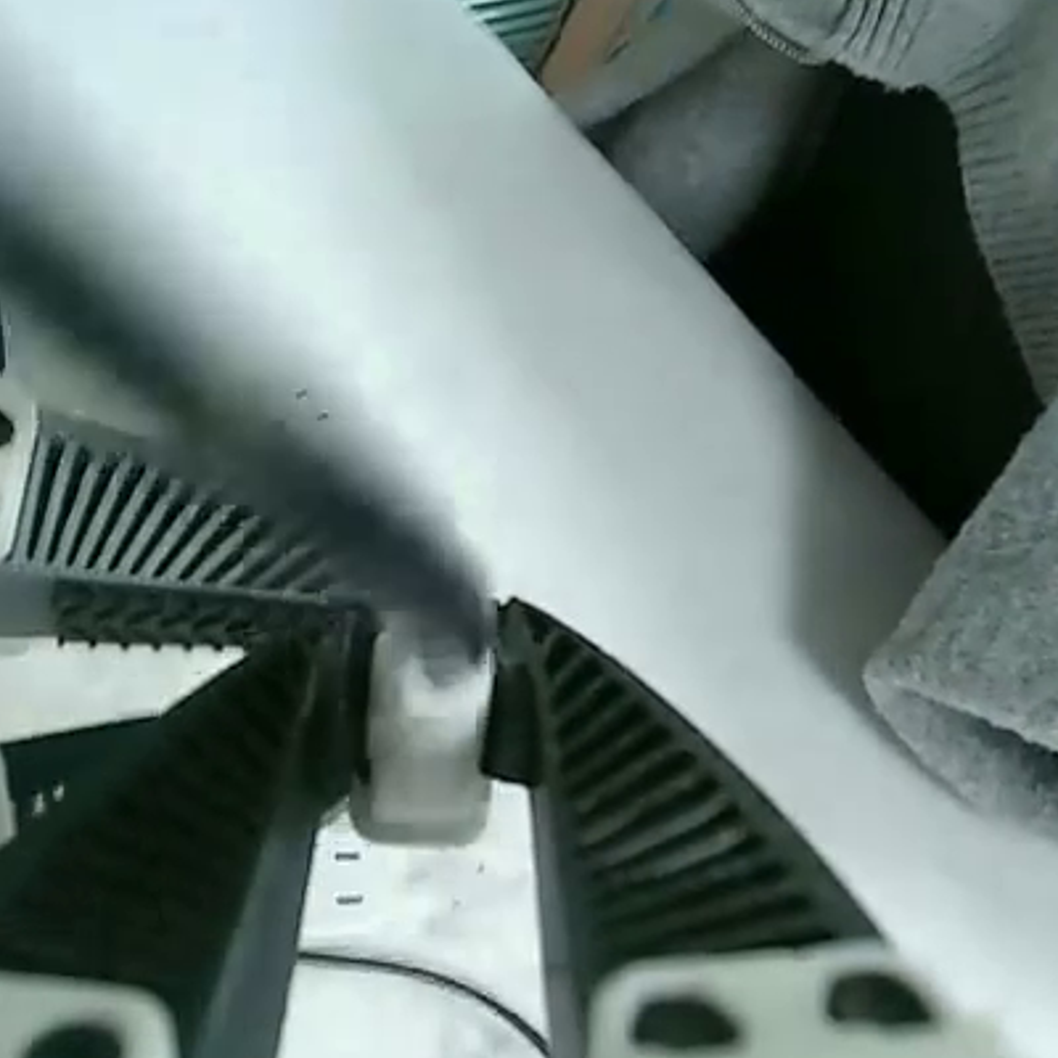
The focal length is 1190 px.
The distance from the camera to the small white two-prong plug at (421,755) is 0.122 meters.
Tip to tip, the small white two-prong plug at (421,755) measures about 0.021 meters.
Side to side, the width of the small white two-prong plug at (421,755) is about 0.012 meters.
